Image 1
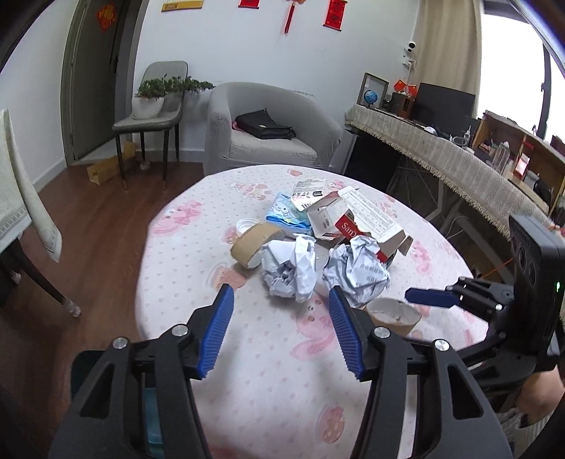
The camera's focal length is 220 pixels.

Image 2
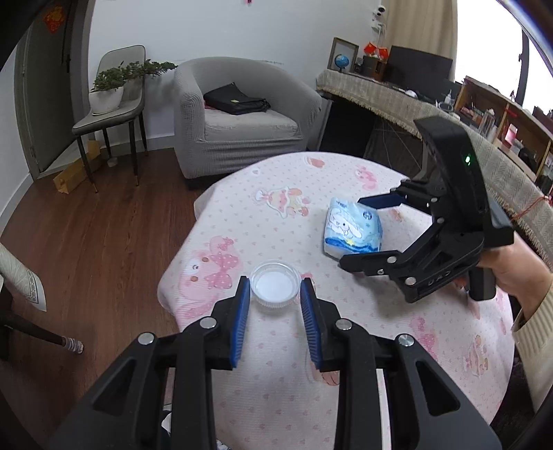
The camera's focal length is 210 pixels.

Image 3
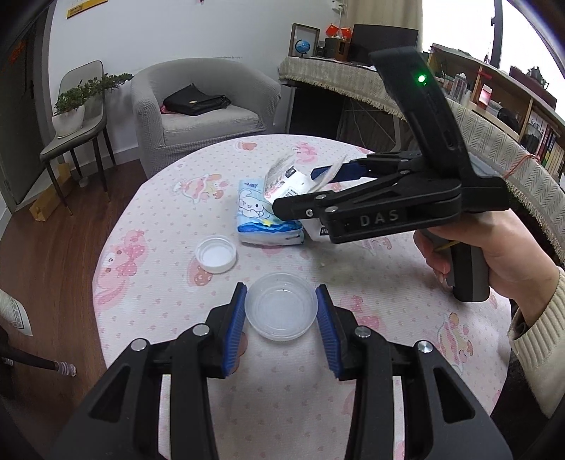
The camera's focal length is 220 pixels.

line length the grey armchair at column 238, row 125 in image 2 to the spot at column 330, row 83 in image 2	91.3 cm.
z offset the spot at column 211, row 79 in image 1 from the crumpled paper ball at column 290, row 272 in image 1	103.4 cm.
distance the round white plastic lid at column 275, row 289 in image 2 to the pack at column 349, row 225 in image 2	10.9 cm.
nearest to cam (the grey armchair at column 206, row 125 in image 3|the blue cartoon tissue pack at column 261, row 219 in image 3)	The blue cartoon tissue pack.
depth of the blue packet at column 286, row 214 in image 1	26.3 cm.
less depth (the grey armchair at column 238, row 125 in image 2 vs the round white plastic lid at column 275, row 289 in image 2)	The round white plastic lid.
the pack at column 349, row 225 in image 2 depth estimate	19.8 cm.
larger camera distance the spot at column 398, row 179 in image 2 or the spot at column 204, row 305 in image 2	The spot at column 398, row 179 in image 2.
